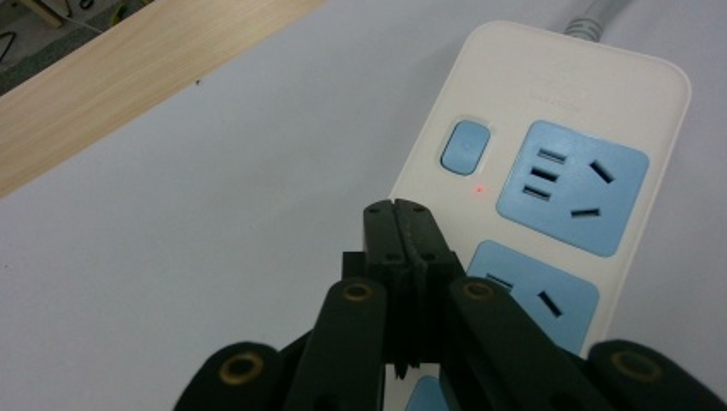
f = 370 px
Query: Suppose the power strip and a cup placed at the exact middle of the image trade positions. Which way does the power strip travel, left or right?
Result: left
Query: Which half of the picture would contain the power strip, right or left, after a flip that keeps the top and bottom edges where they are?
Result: left
